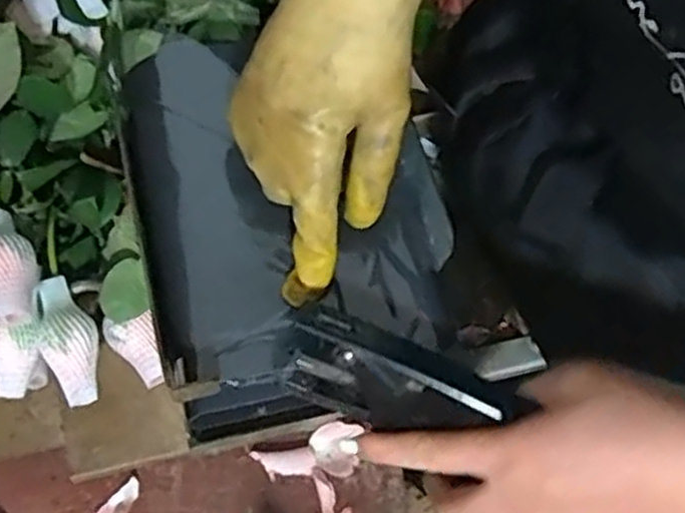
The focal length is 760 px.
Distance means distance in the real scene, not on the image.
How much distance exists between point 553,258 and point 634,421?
5.07 inches

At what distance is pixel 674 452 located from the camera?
1.027 feet

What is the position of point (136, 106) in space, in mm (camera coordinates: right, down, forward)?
(-126, -92, 459)

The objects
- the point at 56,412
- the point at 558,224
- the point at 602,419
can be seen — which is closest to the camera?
the point at 602,419

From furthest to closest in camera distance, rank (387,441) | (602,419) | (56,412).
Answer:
(56,412)
(387,441)
(602,419)

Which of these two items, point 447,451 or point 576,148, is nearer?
point 447,451

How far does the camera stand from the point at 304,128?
35.4 centimetres

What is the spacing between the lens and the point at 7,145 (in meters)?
0.471

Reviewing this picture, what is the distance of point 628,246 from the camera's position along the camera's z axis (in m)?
0.410

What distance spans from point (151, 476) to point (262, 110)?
27.3 centimetres

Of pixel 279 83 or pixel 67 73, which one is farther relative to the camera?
pixel 67 73

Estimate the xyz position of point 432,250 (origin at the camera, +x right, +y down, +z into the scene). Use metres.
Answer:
(0.051, -0.003, 0.429)

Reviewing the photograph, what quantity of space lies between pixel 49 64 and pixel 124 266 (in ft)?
0.491

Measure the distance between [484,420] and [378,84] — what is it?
166 mm

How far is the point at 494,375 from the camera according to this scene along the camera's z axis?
0.538m

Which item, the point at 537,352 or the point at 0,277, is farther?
the point at 537,352

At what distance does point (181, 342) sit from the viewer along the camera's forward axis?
1.306 feet

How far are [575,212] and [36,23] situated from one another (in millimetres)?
391

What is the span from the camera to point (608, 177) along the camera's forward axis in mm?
381

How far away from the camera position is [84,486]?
499 mm

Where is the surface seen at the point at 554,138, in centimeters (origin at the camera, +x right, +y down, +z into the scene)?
(11.5, -6.4, 41.9)

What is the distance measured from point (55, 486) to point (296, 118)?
0.312 meters

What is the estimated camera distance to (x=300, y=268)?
39.1 cm
